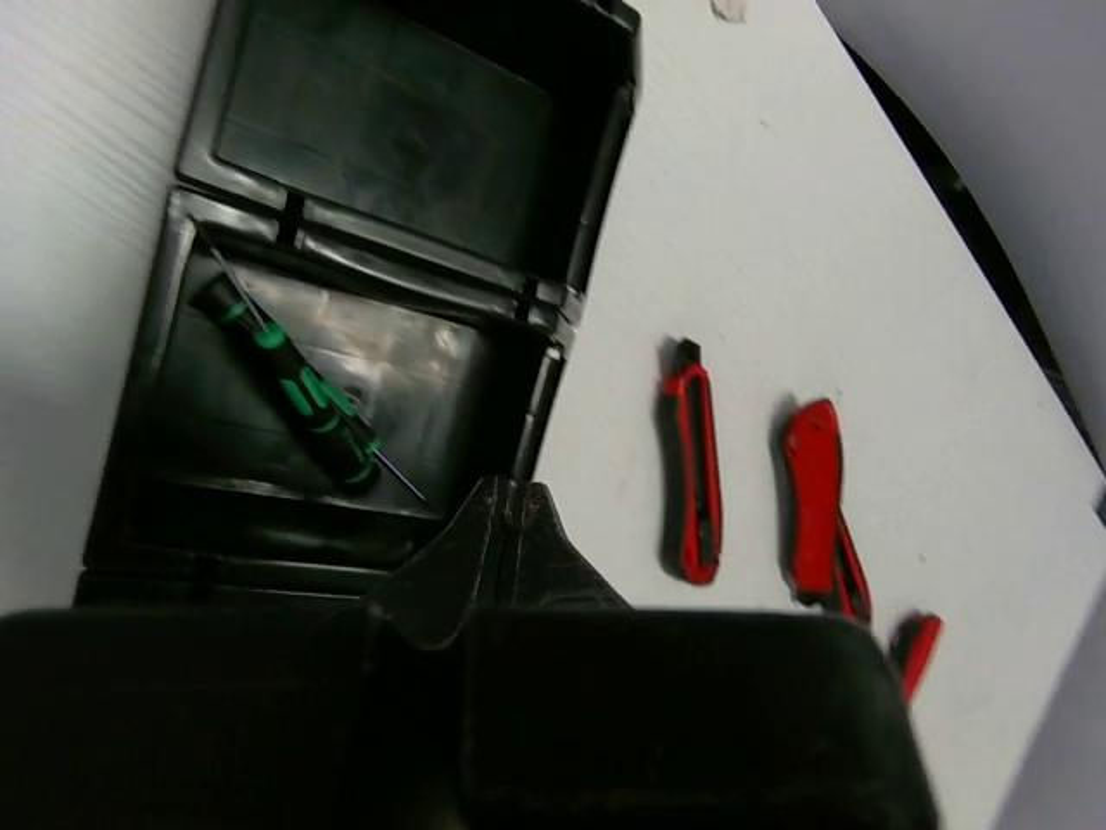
Which direction, right or left, gets the thin black-green screwdriver at <339, 440> over to the red-and-black tool handle at <693, 549>? -> right
Suppose the fingers open to 50 millimetres. Is the red-and-black tool handle at <693, 549> narrow enough to slip between them? -> yes
The red-and-black tool handle at <693, 549> doesn't move, so does the thin black-green screwdriver at <339, 440> have to travel farther from the camera or closer to the camera to get to it? -> farther
